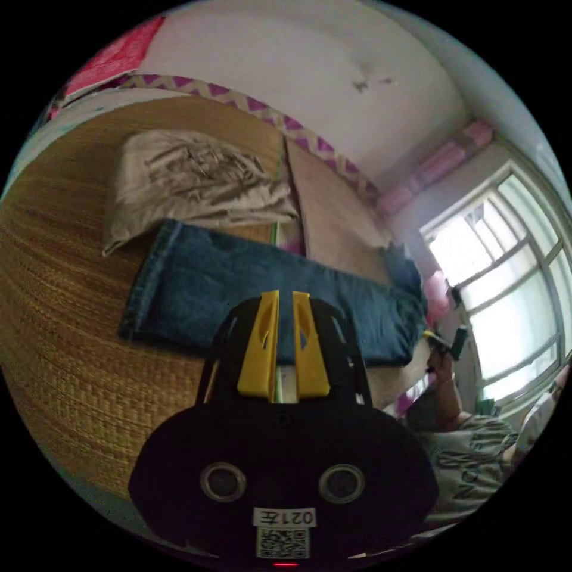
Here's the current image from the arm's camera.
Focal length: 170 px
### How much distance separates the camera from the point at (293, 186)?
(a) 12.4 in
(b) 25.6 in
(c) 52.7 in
b

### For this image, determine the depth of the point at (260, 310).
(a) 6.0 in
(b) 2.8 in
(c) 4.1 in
c

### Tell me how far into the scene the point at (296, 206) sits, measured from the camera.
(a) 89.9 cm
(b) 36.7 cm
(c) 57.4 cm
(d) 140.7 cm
c

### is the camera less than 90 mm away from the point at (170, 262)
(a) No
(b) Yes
a

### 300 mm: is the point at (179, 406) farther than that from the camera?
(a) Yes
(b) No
b

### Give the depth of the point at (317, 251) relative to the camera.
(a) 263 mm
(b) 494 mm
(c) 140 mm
b

